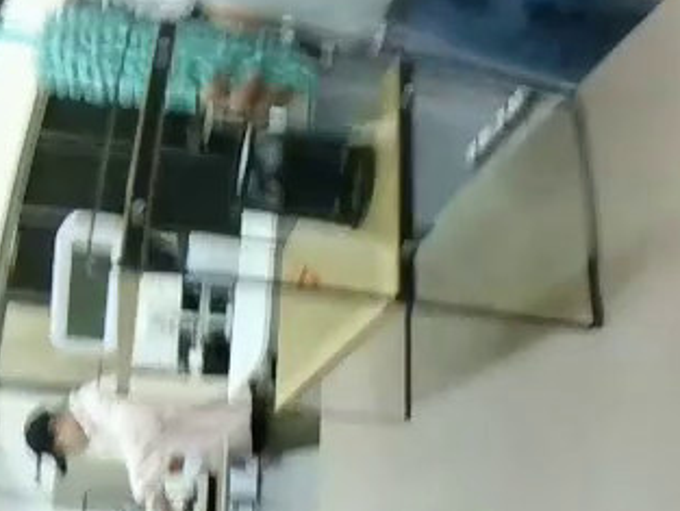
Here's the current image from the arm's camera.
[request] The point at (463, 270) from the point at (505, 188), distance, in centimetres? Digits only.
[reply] 11.1
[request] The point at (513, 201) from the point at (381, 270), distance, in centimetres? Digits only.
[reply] 22.6
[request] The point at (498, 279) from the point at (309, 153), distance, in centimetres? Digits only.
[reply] 24.4
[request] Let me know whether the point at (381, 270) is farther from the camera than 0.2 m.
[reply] yes
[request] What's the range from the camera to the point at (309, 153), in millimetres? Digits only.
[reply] 586
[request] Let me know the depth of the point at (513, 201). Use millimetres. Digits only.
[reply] 721
